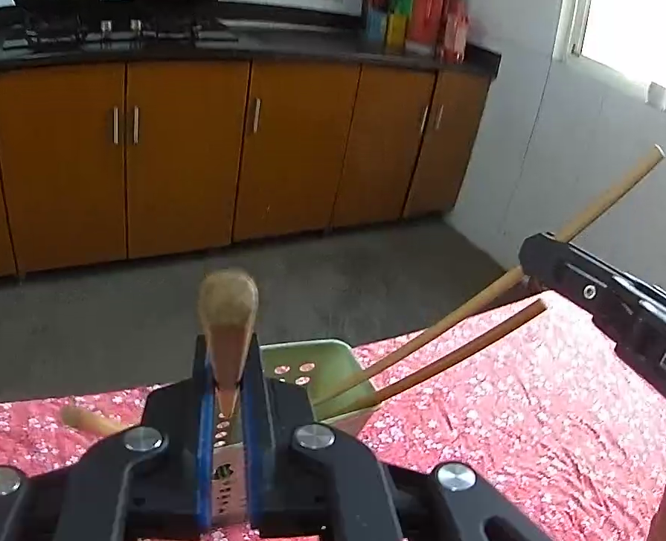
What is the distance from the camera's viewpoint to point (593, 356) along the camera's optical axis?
615 millimetres

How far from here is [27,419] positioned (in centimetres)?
32.7

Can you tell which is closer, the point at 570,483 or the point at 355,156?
the point at 570,483

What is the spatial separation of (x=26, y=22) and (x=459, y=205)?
6.664ft

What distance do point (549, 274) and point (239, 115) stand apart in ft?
4.319

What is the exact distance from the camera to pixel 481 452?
1.438ft

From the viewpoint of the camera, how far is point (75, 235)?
127.6 centimetres

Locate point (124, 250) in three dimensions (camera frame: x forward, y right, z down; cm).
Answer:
(141.4, -69.1, -6.3)

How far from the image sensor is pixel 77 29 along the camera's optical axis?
1.063 meters

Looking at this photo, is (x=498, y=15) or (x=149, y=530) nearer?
(x=149, y=530)

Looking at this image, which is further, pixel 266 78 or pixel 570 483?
pixel 266 78

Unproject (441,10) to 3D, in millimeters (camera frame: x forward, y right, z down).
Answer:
(1723, 529, -1091)

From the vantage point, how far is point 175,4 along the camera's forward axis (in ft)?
3.981

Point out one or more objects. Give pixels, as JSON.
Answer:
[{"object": "wooden chopstick", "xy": [226, 325]}]

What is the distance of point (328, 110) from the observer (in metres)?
1.512

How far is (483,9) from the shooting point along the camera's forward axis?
1803mm

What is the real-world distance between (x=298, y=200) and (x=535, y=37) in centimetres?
124.6

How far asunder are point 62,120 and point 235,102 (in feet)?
1.721
